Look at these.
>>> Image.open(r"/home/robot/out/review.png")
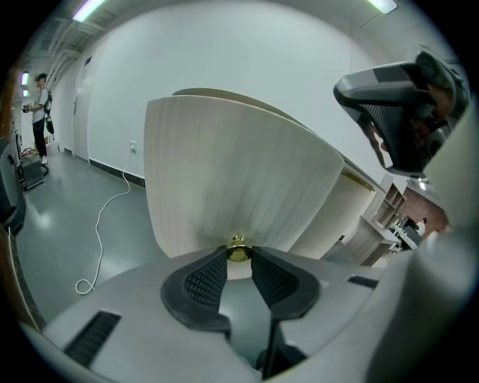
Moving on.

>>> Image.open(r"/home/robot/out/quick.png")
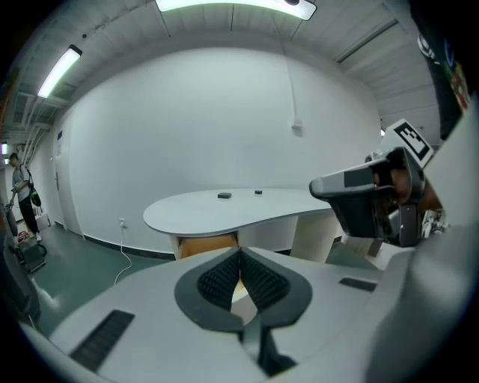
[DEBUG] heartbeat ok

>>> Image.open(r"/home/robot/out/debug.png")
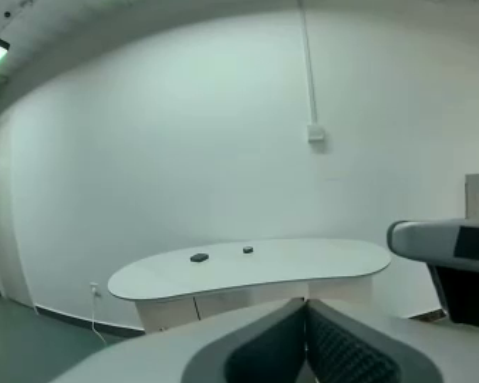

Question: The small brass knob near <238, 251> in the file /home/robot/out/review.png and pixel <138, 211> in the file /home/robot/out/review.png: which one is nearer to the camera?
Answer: the small brass knob near <238, 251> in the file /home/robot/out/review.png

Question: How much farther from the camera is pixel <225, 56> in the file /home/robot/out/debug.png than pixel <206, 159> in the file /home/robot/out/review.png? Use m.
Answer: 1.176 m

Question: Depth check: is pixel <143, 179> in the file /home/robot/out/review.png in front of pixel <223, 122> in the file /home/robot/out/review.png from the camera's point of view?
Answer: no

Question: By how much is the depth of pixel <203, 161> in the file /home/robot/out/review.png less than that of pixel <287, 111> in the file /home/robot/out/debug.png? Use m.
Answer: 1.087 m

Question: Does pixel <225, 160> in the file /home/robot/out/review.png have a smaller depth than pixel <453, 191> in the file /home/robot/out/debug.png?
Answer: yes

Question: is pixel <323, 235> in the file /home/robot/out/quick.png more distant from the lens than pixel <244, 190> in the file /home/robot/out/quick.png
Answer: no

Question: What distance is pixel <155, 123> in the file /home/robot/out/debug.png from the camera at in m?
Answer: 1.397 m

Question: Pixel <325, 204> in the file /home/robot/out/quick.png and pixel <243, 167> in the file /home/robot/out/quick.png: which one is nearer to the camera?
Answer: pixel <325, 204> in the file /home/robot/out/quick.png

